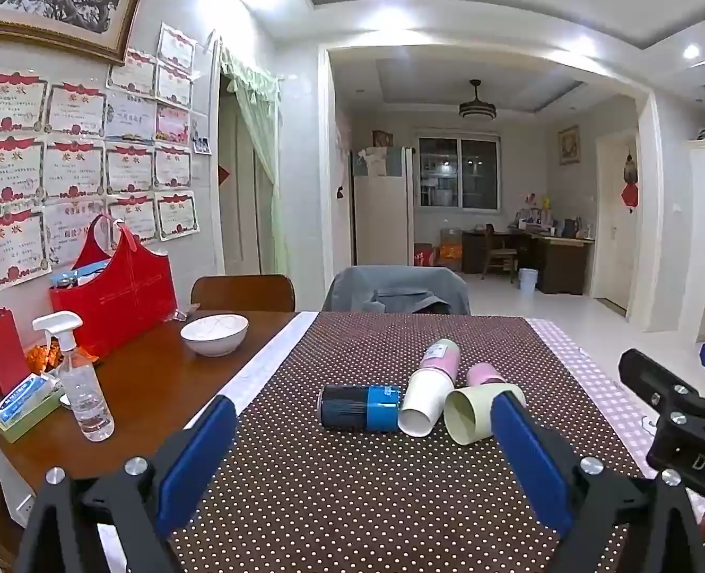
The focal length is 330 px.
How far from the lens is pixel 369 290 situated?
1.172 m

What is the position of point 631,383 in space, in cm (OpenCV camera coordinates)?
(13.1, 4.3, 10.6)

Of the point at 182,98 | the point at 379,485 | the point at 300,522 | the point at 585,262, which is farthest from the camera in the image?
the point at 585,262

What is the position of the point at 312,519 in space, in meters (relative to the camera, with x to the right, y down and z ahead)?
(-0.045, 0.247, 0.284)

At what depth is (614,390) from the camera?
0.451 meters

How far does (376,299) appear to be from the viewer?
3.784 ft

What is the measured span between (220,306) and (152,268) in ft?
1.093

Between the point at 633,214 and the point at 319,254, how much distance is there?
140.29 inches

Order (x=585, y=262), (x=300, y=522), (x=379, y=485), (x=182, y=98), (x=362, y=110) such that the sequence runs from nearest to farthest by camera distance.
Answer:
(x=300, y=522) → (x=379, y=485) → (x=182, y=98) → (x=585, y=262) → (x=362, y=110)

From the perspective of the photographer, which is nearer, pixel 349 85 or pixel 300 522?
pixel 300 522

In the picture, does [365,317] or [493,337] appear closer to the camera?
[493,337]

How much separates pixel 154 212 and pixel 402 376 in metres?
1.151

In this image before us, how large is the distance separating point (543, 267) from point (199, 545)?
434.2cm

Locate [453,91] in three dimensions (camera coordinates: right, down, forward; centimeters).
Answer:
(135.5, -271.2, 377.7)

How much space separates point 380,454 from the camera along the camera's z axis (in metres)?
0.388

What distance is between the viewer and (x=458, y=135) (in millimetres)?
4711

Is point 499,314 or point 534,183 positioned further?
point 534,183

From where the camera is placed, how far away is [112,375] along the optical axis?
1.896ft

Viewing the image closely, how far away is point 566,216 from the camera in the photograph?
401.4 centimetres

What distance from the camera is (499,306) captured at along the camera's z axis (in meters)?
3.210

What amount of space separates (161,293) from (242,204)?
64.99 inches

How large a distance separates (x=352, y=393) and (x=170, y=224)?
1.198 meters

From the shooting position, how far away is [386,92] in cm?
393.9
